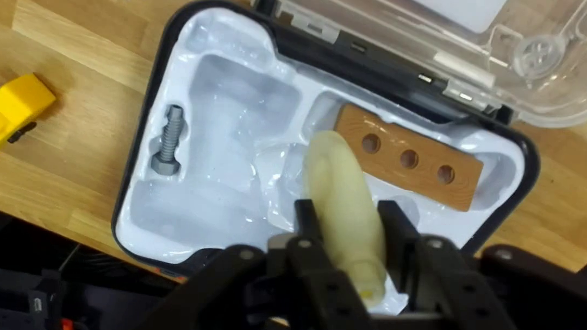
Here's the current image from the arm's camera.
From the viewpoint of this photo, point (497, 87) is 303 millimeters away.
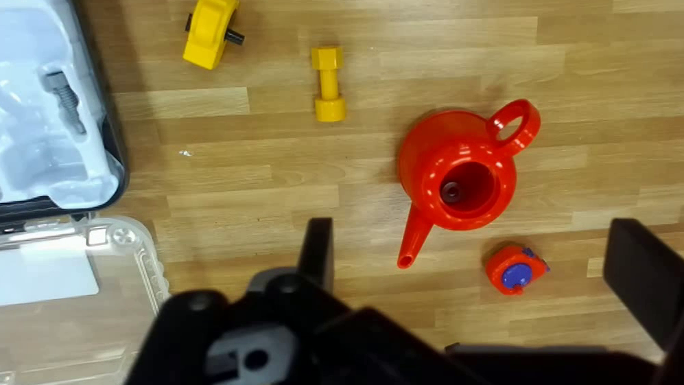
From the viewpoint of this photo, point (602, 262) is 572 millimeters away.
